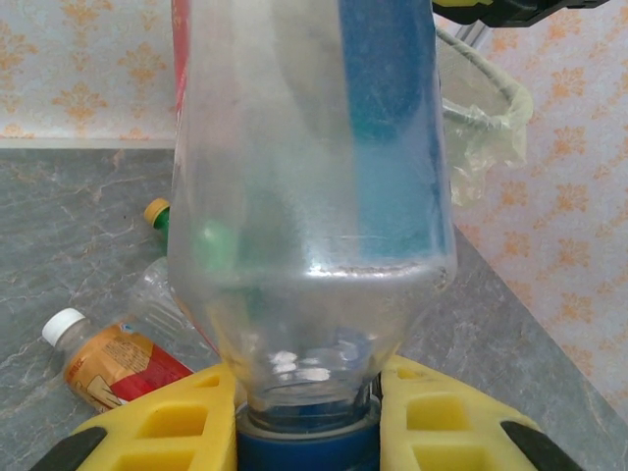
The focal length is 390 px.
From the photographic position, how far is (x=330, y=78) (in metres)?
0.072

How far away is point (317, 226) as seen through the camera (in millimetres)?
68

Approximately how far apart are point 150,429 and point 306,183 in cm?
4.9

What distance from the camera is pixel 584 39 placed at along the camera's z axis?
0.598 m

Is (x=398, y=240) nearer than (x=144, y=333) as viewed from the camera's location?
Yes

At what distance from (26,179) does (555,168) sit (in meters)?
0.771

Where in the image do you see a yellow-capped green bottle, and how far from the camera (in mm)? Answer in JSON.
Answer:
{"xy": [157, 211], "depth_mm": 418}

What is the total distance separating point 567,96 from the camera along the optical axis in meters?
0.625

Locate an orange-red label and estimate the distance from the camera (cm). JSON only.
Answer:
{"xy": [108, 358], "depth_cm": 28.6}

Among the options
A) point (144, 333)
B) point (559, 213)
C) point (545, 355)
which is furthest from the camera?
point (559, 213)

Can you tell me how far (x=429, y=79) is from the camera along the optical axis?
0.263ft

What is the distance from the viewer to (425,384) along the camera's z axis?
75mm

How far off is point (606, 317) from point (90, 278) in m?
0.747

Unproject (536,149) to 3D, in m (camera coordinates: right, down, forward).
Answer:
(0.399, -0.152, 0.673)

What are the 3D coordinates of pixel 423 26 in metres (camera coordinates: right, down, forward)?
(0.024, -0.044, 0.080)

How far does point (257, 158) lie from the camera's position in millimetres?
69

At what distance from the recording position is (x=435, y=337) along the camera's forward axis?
522mm

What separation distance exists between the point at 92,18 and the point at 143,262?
0.278 meters

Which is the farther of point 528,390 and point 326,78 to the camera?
point 528,390
